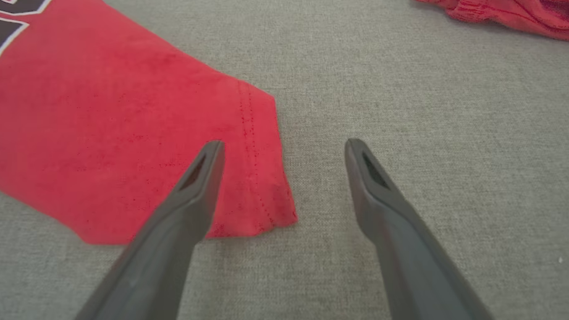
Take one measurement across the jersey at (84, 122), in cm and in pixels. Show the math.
Physical size ~ 12.2 cm
Edges: (34, 207), (141, 26)
Size in pixels = sqrt((141 - 34)**2 + (207 - 26)**2) = 210 px
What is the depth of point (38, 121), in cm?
15.0
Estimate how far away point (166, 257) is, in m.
0.069
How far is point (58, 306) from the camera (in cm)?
11.6
